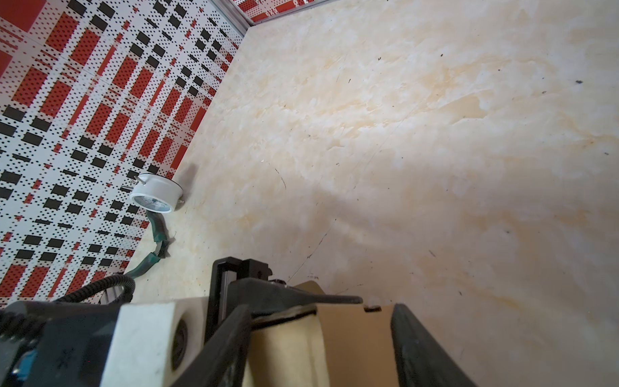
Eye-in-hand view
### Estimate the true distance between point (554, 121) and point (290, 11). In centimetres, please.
~56.7 centimetres

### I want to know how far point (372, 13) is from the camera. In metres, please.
~0.347 metres

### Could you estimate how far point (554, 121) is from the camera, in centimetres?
~17.6 centimetres

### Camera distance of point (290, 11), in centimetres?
~54.4 centimetres

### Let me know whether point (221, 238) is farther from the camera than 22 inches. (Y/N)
N

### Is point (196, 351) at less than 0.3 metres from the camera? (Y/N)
Y

